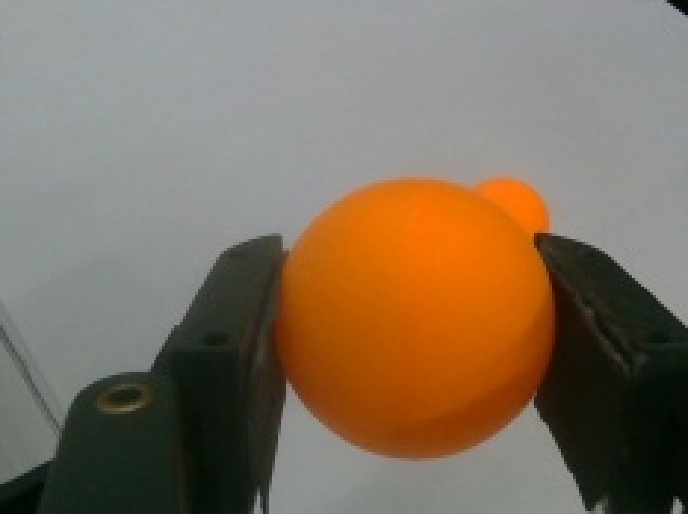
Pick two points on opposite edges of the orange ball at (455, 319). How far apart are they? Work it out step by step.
Physical size: about 3.5 cm
Endpoints: (279, 319), (553, 319)
Size in the image = 553 - 279 = 274 px
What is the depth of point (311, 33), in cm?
35.6
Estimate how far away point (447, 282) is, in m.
0.068
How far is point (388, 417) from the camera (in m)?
0.078
